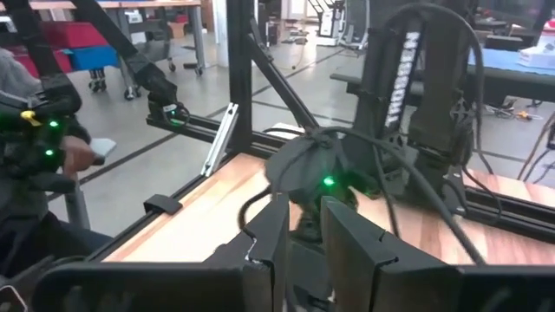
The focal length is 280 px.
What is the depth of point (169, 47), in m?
4.170
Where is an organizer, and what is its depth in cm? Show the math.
Location: (93, 57)
Endpoints: (93, 47), (95, 68)
Size in the image = sqrt((95 - 93)^2 + (68 - 47)^2) = 21 px
Physical size ≈ 19.6 cm
Depth = focal length * physical size / size in the image = 280 * 19.6 / 21 = 261.3 cm
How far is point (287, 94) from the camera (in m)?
0.496
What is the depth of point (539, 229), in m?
0.411
